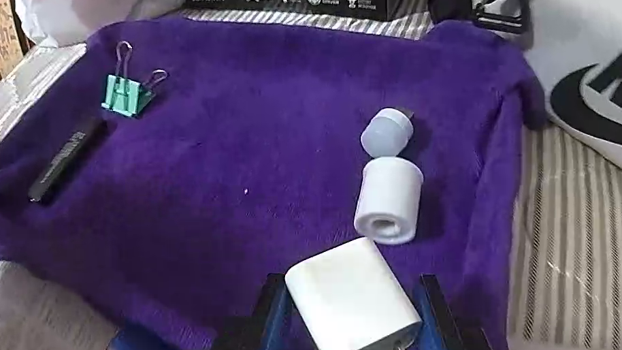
The depth of the pale cap near (388,133) relative to the white plug adapter near (354,316), from the camera's perspective: farther.
The photo shows the black stick near (66,160), relative to the pale cap near (388,133), on the left.
Toward the white roll near (389,208), the pale cap near (388,133) must move in the image in this vertical direction: down.
